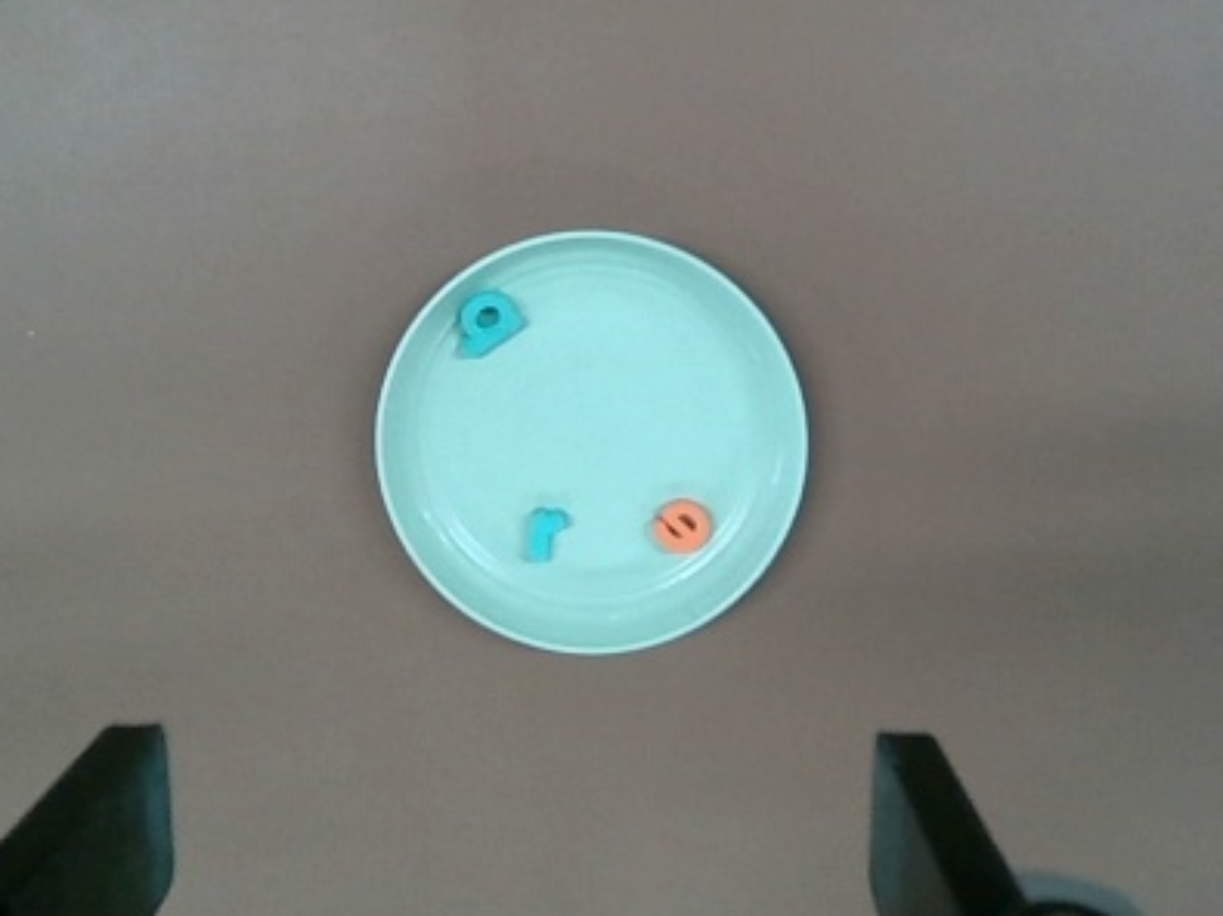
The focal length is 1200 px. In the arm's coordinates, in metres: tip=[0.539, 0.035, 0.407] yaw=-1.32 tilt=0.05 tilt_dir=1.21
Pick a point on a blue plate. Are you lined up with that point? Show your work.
Blue plate: at (586, 382)
Spot straight below the gripper: (613, 373)
Error right in the image ≈ -0.013 m
Error up in the image ≈ -0.004 m
Image right, in the arm's axes = (cos(yaw), sin(yaw)) = (cos(-1.32), sin(-1.32)) = (0.248, -0.969)
Image up, in the arm's axes = (-sin(yaw), cos(yaw)) = (0.969, 0.248)
Move = error right · image right + error up · image up = -0.013 · (0.248, -0.969) + (-0.004) · (0.969, 0.248) = (-0.007, 0.012) m
New position = tip + move = (0.539, 0.035) + (-0.007, 0.012) = (0.532, 0.047) m
Distance to move = √((-0.007)² + 0.012²) = 0.014 m
Lined up (within 0.02 m)? 0.014 < 0.02, so yes
